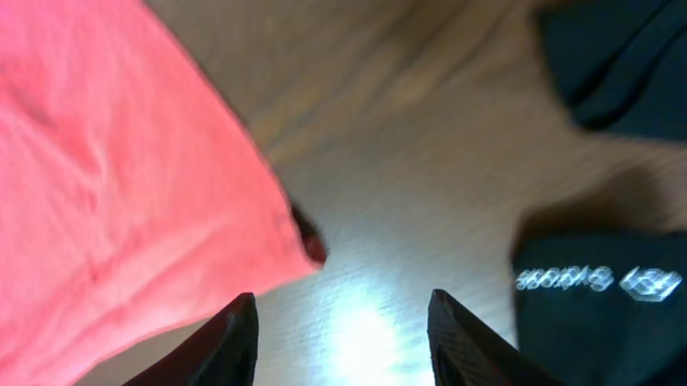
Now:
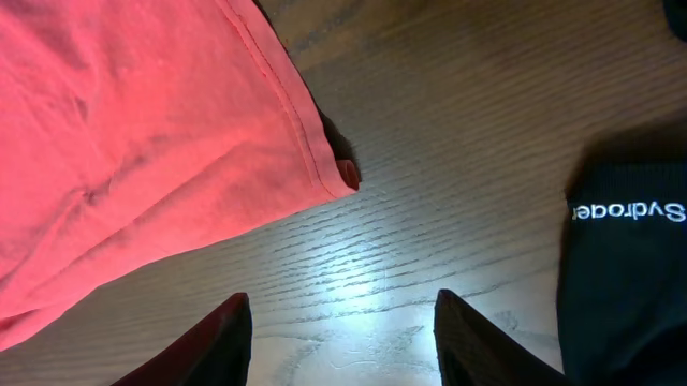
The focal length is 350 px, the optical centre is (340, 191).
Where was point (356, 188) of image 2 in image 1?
[323, 262]
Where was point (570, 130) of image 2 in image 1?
[503, 206]
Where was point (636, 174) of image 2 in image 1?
[561, 245]
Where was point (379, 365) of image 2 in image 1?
out of view
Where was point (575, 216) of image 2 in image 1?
[516, 286]
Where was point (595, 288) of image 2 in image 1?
[548, 355]
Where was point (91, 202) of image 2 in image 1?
[95, 280]
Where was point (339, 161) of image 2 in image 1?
[306, 240]
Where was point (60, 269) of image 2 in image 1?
[64, 346]
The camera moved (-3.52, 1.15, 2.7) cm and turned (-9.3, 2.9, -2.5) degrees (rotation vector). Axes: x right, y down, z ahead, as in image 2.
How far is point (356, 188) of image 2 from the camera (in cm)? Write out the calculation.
In image 1: (323, 262)
Lens distortion: small
With the camera's turn undone = (323, 262) rotated by (9.3, -2.9, 2.5) degrees = (304, 203)
Parallax in x = 304 - 356 = -52 px
Pixels from centre = 304 - 340 = -36 px
Depth = (focal length * move right - pixels from centre * move ahead) / parallax = (350 * (-3.52) - (-36) * 2.7) / (-52) = (-1232 - (-97.2)) / (-52) = -1134.8 / (-52) = 21.8 cm
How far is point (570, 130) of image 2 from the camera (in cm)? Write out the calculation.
In image 1: (503, 206)
Lens distortion: small
With the camera's turn undone = (503, 206) rotated by (9.3, -2.9, 2.5) degrees = (483, 156)
Parallax in x = 483 - 570 = -87 px
Pixels from centre = 483 - 340 = 143 px
Depth = (focal length * move right - pixels from centre * move ahead) / parallax = (350 * (-3.52) - 143 * 2.7) / (-87) = (-1232 - 386.1) / (-87) = -1618.1 / (-87) = 18.6 cm
